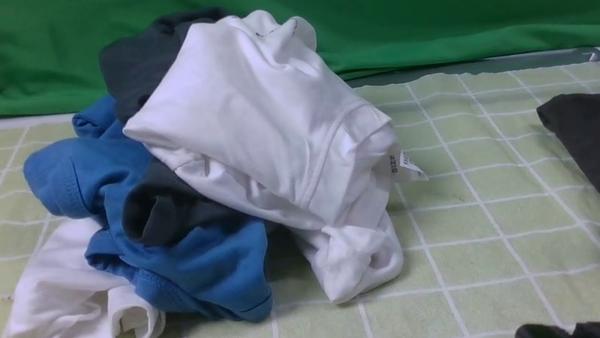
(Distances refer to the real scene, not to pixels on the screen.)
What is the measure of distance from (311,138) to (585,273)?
0.552ft

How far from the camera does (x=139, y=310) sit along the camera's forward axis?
32.5 centimetres

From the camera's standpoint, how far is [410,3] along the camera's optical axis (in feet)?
2.03

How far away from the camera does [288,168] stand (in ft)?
1.17

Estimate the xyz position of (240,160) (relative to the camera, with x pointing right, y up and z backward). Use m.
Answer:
(-0.031, 0.004, -0.346)

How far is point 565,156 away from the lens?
0.47 meters

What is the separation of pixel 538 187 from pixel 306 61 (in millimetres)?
174

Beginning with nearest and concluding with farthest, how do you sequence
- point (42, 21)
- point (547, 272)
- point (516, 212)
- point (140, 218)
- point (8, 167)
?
point (140, 218), point (547, 272), point (516, 212), point (8, 167), point (42, 21)

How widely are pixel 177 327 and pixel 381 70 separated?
0.35m

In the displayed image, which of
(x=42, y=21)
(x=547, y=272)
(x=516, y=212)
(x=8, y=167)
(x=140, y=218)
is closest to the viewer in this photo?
(x=140, y=218)

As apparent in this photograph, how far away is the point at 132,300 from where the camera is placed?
32.1 cm

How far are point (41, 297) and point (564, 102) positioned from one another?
0.38 metres

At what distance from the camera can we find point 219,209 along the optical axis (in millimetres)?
343

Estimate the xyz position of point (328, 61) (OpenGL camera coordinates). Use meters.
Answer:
(0.027, 0.098, -0.615)

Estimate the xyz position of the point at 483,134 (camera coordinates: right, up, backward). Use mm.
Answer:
(139, 26, -504)

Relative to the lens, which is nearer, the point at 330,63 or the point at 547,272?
the point at 547,272

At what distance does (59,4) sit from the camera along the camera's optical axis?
600 mm

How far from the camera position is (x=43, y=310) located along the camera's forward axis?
32.3cm

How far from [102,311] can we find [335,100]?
17.8 centimetres

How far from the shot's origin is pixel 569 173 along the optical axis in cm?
44.8

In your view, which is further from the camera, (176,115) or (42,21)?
(42,21)

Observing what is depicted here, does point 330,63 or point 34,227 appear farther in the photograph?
point 330,63

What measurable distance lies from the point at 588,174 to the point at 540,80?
0.17 m
